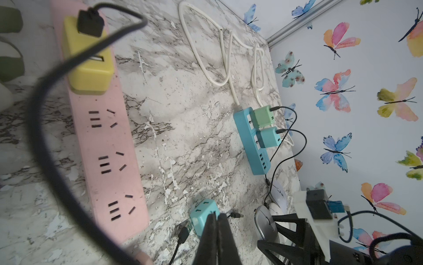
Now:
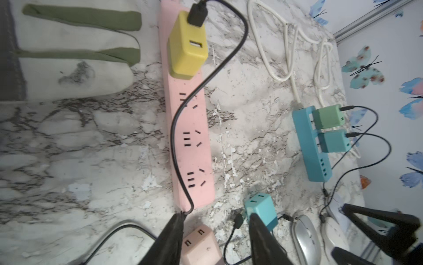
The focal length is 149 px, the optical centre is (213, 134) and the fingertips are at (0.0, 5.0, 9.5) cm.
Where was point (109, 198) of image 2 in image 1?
out of view
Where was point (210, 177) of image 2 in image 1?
[141, 201]
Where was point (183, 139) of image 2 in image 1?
[100, 165]
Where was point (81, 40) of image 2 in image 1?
out of view
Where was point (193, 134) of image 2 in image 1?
[114, 157]
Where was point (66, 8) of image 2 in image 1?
out of view
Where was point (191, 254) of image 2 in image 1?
out of view
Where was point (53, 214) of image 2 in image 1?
out of view
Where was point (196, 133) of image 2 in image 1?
[117, 155]
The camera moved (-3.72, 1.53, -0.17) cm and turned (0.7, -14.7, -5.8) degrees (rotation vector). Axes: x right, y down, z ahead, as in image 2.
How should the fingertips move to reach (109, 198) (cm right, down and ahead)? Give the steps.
In image 1: out of view, so can't triangulate
Estimated depth ≈ 14.3 cm
Right of the camera ≈ -10.1 cm
Down from the camera ≈ 5.7 cm
From the fingertips = (right, down, depth) - fingertips = (-10.1, 5.7, 14.3) - (0.0, 5.0, 9.5) = (-10.1, 0.7, 4.8) cm
Between the fingers? no
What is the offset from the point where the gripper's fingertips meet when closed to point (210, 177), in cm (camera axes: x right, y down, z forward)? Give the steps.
In image 1: (141, 201)
Lens distortion: small
Corrected for the turn = (141, 201) rotated by (-0.7, 14.7, 5.8) degrees = (178, 192)
Shift in x = 178 - 210 = -32 px
Pixels from centre = 178 - 213 = -35 px
Depth = (focal length * move right - pixels from centre * move ahead) / shift = (149 * (-3.72) - (-35) * (-0.17)) / (-32) = (-554.28 - 5.95) / (-32) = -560.23 / (-32) = 17.5 cm
Right of the camera ≈ -0.3 cm
Down from the camera ≈ 4.7 cm
From the fingertips = (right, down, depth) - fingertips = (-0.3, 4.7, 17.5) - (0.0, 5.0, 9.5) = (-0.3, -0.3, 8.0) cm
Between the fingers? no
